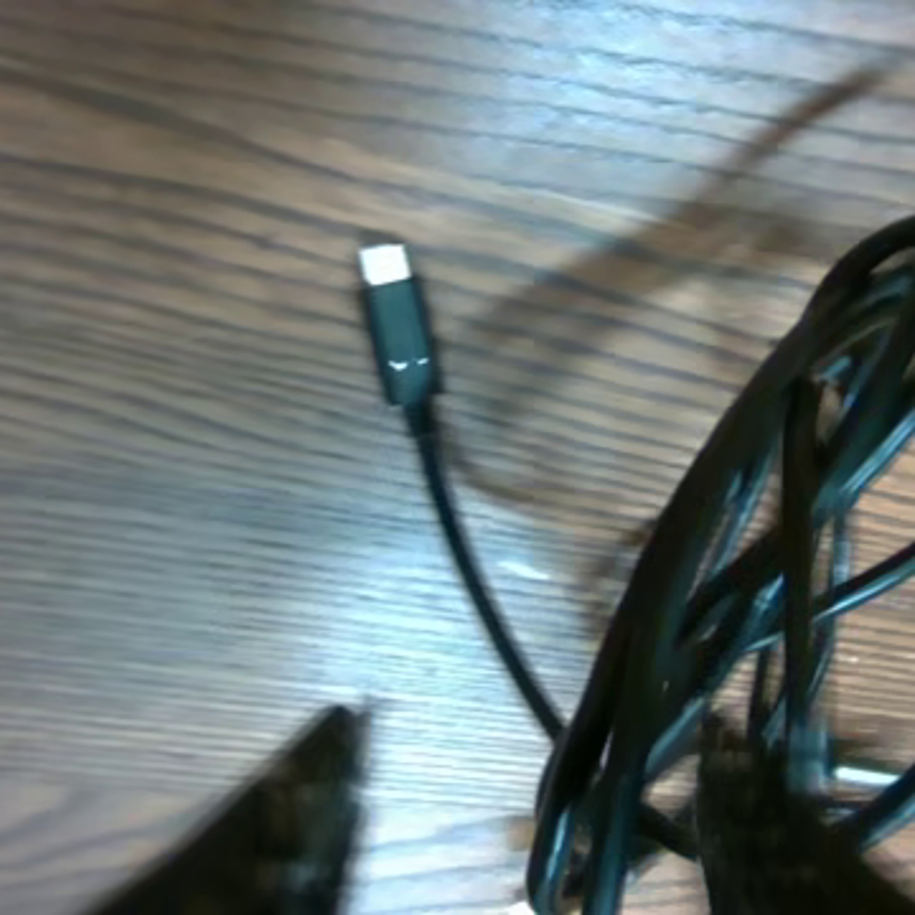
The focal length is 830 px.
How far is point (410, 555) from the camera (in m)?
0.186
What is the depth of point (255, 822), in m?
0.066
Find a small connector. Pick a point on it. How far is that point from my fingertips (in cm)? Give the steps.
Where the fingertips would meet: at (528, 751), depth ≈ 9.5 cm
Small connector: at (395, 303), depth ≈ 15.7 cm
Ahead = object depth - fingertip depth = 15.7 - 9.5 = 6.2 cm
Right of the fingertips ≈ -2.6 cm
Down from the fingertips ≈ -6.3 cm
Distance = √(ahead² + right² + down²) = √(6.2² + (-2.6)² + (-6.3)²) = 9.2 cm
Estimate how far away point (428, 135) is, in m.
0.146
